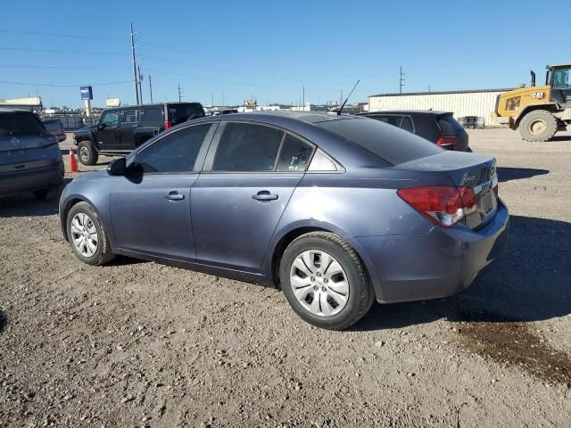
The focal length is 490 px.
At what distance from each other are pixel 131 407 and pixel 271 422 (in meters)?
0.80

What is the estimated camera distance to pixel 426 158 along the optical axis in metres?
3.83

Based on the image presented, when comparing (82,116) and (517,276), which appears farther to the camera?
(82,116)

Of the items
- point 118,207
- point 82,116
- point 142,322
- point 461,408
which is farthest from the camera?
point 82,116

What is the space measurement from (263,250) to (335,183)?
78 centimetres

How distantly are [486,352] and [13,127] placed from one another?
25.7 ft

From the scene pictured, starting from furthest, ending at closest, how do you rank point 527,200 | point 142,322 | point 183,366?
point 527,200
point 142,322
point 183,366

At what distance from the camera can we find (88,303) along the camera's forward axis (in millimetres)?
4168

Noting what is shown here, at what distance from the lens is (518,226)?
609 centimetres

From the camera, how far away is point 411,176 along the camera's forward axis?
325 centimetres

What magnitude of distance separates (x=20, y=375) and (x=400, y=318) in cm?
264

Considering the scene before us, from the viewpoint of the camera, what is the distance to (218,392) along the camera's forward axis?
2848 millimetres

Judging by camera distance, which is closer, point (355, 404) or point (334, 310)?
point (355, 404)

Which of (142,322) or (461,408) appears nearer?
(461,408)

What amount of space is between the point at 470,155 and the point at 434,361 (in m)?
1.77

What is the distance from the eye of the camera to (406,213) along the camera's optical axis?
3160mm

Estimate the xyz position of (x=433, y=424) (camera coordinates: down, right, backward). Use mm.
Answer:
(1092, 764, -2516)

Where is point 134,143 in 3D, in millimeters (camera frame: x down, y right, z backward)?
(-2109, -4496, -14453)

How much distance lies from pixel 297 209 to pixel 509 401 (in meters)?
1.77

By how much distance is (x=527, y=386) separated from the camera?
281 cm

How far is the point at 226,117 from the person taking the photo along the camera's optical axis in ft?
14.0

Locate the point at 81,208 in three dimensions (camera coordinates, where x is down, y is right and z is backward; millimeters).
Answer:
(-60, -2122, -5059)

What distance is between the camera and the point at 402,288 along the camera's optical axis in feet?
10.7
